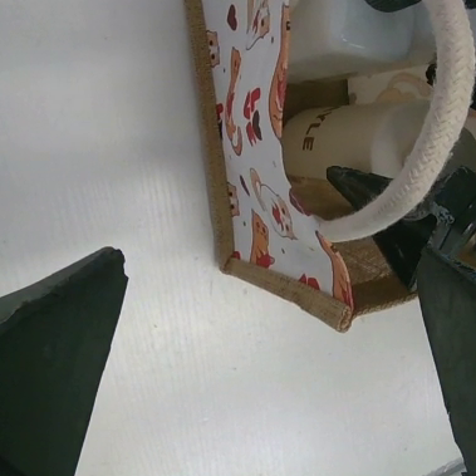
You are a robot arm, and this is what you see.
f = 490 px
Is the bag at <280, 241> less than 30 centimeters from the gripper's fingertips? Yes or no?
Yes
How far must the arm move sideways so the gripper is aligned with the white bottle at <342, 37> in cm?
2.9 centimeters to the right
If I'm looking through this camera, how far away is the white bottle at <342, 37> in cm?
21.4 centimeters
